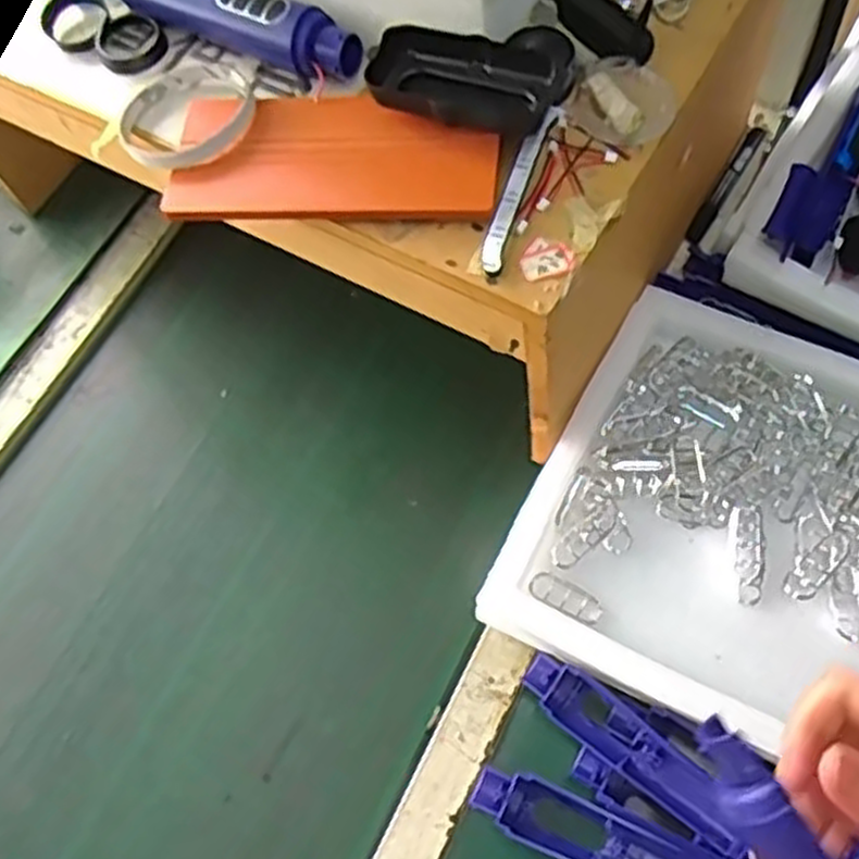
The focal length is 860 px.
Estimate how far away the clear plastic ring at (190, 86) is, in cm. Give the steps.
Opposite edges: (120, 116), (253, 116)
Physical span ≈ 8.1 cm
Apparent span = 253 - 120 = 133 px
Depth = focal length · physical span / apparent span = 860 · 8.1 / 133 = 52.4 cm
